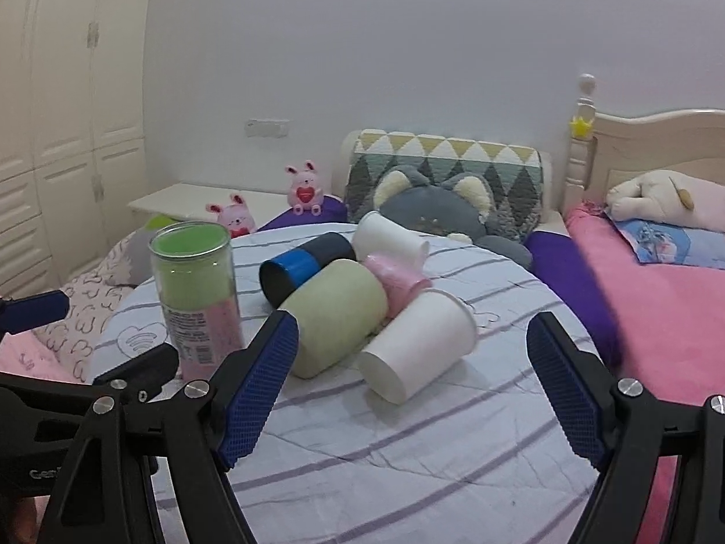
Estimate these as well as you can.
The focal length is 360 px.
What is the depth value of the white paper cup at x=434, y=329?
10.7in.
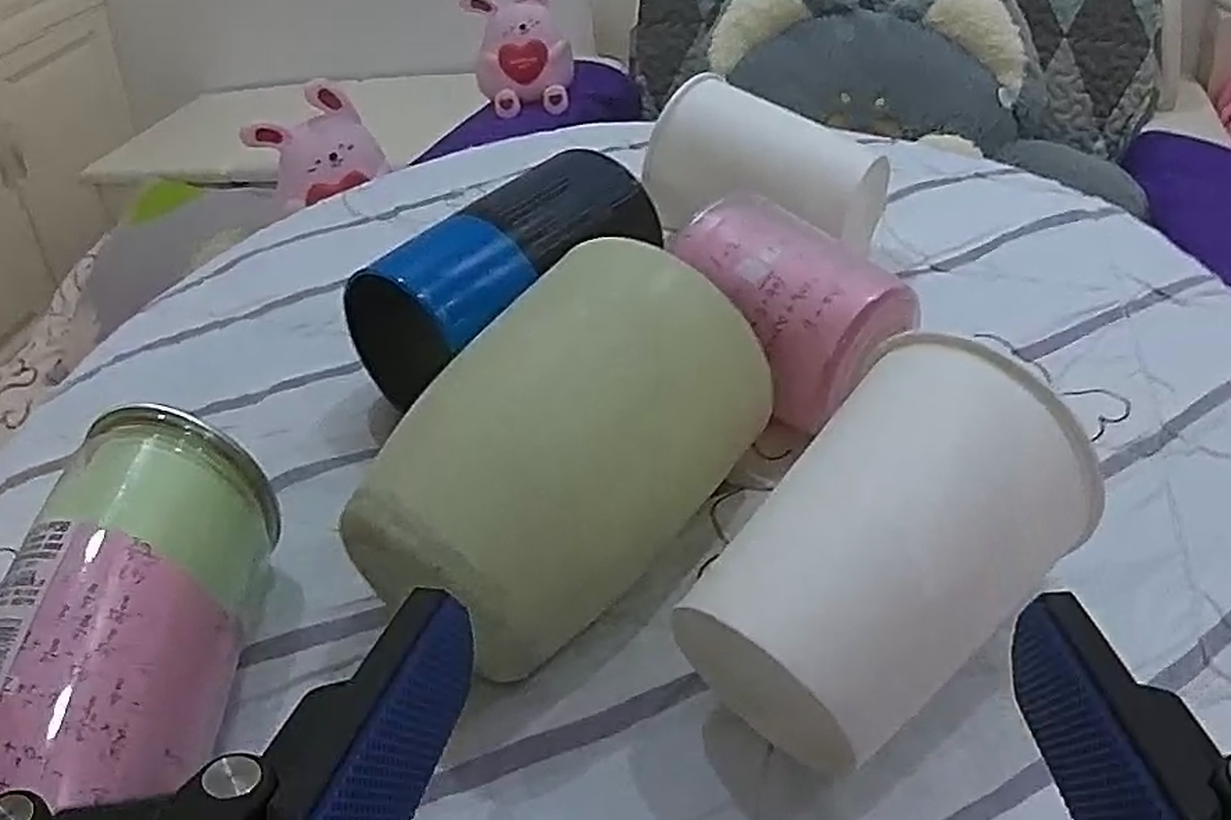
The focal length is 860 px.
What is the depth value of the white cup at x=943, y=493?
6.7in.
